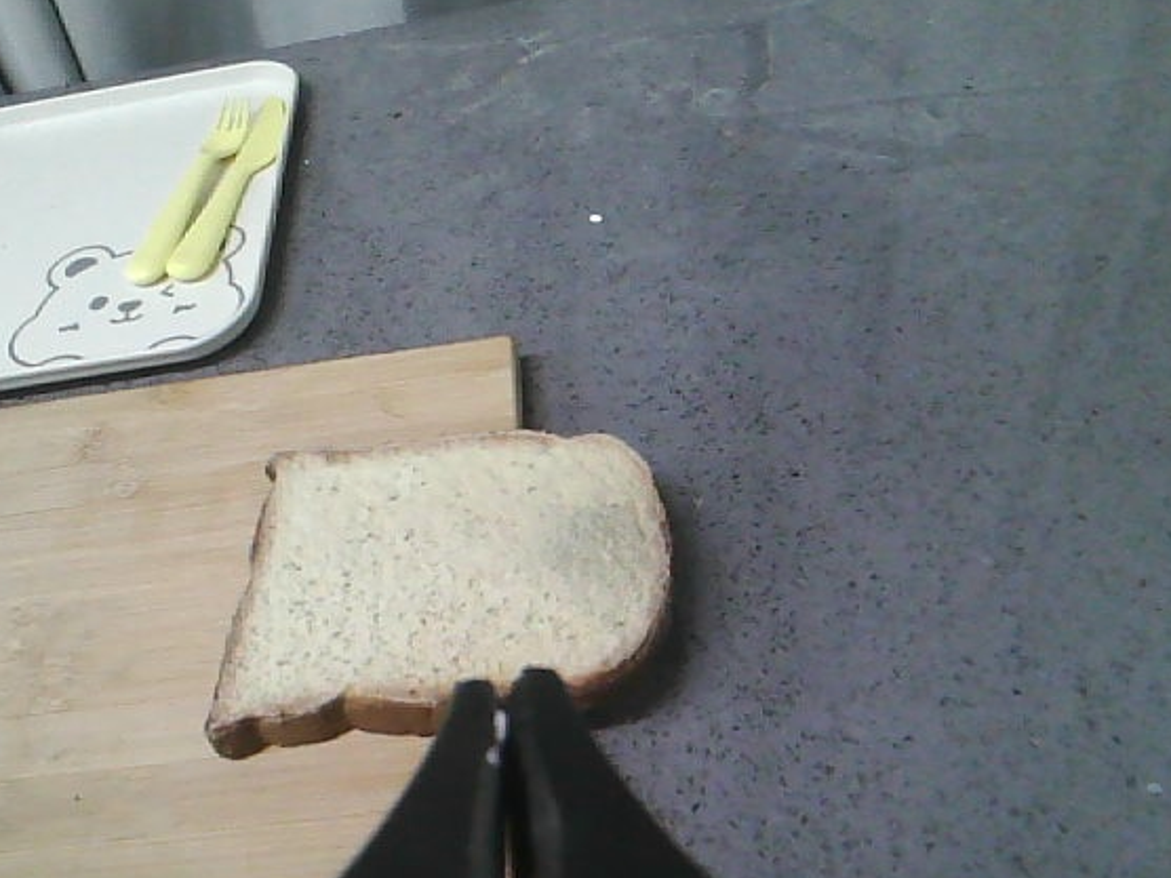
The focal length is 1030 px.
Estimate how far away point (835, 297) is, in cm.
42.7
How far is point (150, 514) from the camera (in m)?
0.39
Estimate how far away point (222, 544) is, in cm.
37.3
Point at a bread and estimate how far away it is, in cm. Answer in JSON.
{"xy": [424, 567], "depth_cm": 32.6}
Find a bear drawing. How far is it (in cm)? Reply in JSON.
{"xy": [91, 316], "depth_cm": 50.6}
